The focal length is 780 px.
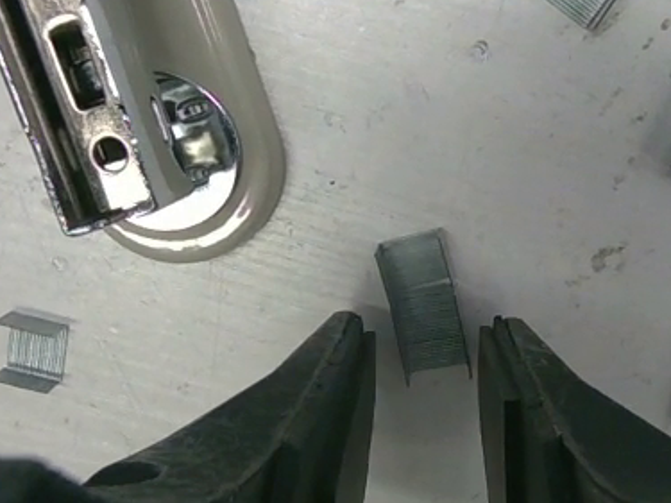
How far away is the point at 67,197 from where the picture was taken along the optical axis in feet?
0.398

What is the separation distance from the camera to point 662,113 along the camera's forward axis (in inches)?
5.28

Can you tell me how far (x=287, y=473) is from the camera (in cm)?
7.7

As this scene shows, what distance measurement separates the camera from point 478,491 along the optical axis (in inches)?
6.30

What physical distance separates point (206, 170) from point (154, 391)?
5.1 cm

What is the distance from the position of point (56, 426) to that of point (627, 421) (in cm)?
12.4

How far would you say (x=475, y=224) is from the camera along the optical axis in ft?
0.476

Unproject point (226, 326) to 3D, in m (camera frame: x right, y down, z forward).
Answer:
(-0.021, 0.015, 0.159)

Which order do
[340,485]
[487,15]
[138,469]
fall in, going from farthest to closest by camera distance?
[487,15] > [340,485] > [138,469]

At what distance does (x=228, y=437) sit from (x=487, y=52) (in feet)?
0.275

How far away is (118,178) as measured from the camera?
12.3 cm

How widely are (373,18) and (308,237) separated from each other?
0.139ft

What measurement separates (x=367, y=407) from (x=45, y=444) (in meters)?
0.072

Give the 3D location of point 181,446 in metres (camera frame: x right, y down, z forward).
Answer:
(-0.016, 0.021, 0.086)

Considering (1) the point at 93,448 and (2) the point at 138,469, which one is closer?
(2) the point at 138,469

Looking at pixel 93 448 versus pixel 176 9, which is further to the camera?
pixel 93 448

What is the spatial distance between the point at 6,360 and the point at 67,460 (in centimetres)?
2.5

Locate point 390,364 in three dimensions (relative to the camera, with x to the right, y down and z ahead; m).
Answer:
(0.012, 0.022, 0.156)

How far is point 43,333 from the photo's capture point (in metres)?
0.163

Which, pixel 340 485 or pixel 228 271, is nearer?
pixel 340 485

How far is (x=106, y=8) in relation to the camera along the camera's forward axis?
117 mm

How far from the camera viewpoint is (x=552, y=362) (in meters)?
0.111

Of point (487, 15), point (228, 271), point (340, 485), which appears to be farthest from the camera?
point (228, 271)
